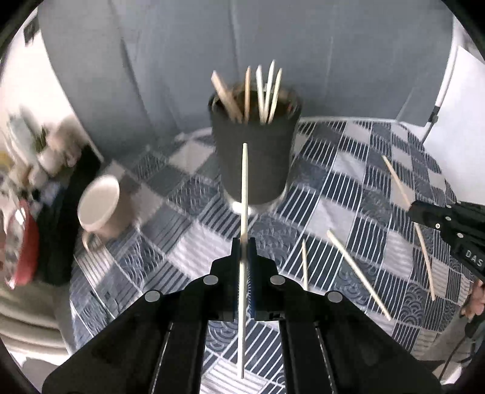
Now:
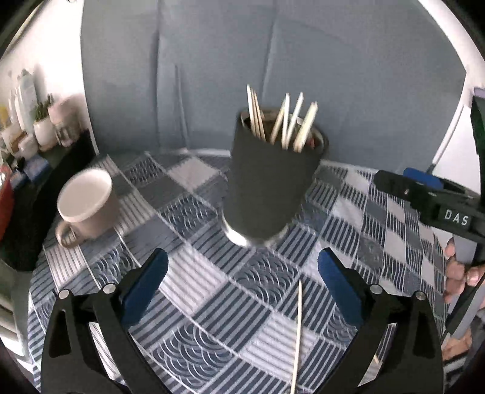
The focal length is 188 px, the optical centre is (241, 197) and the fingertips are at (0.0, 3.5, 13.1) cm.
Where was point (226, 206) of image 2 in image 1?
[224, 181]
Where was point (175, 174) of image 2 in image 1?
[175, 161]
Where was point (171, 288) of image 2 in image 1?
[188, 264]
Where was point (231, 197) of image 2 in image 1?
[225, 173]
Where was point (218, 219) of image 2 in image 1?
[220, 193]
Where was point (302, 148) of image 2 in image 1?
[272, 118]
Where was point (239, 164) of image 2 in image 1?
[221, 147]
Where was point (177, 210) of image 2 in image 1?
[183, 194]
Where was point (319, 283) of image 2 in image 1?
[323, 241]
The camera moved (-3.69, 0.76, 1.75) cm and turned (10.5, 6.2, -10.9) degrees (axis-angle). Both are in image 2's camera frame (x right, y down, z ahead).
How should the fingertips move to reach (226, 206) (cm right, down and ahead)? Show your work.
In image 1: (224, 181)
Lens distortion: small
Corrected for the turn = (224, 181) rotated by (-10.5, -6.2, 10.9) degrees = (203, 210)
Parallax in x = 203 - 226 = -23 px
Pixels from centre = 203 - 241 = -38 px
Depth = (focal length * move right - pixels from centre * move ahead) / parallax = (188 * (-3.69) - (-38) * 1.75) / (-23) = (-693.72 - (-66.5)) / (-23) = -627.22 / (-23) = 27.3 cm
Right of the camera = (x - centre x) * depth / focal length = (226 - 241) * 27.3 / 188 = -2.2 cm
Down from the camera = (y - centre y) * depth / focal length = (206 - 197) * 27.3 / 188 = 1.3 cm
Offset = (right, down, depth) - fingertips = (-2.2, 1.3, 27.3) - (0.0, 3.5, 13.1) = (-2.2, -2.2, 14.2) cm
Is that point where the fingertips would close? no
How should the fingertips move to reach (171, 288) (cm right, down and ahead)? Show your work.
In image 1: (188, 264)
Lens distortion: too large to triangulate
Depth: about 20.5 cm
Right of the camera: about -8.8 cm
Down from the camera: about 11.4 cm
Offset = (right, down, depth) - fingertips = (-8.8, 11.4, 20.5) - (0.0, 3.5, 13.1) = (-8.8, 7.9, 7.4) cm
Is that point where the fingertips would close? no
